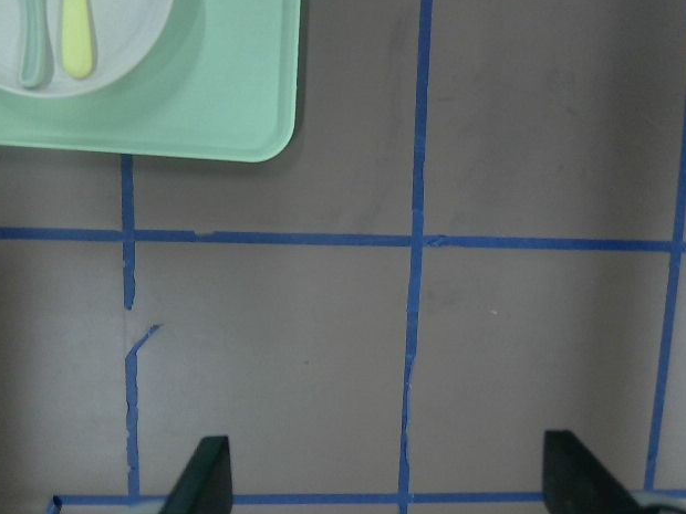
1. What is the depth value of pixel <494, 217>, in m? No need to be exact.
Approx. 0.44 m.
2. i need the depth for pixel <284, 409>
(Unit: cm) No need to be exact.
Approx. 45 cm.
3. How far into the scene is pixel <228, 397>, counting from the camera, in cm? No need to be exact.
Approx. 45 cm.
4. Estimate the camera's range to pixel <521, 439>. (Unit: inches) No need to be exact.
Approx. 19 in.
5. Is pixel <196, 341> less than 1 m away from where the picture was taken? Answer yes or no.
Yes.
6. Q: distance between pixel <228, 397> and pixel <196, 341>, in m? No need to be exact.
Approx. 0.06 m.
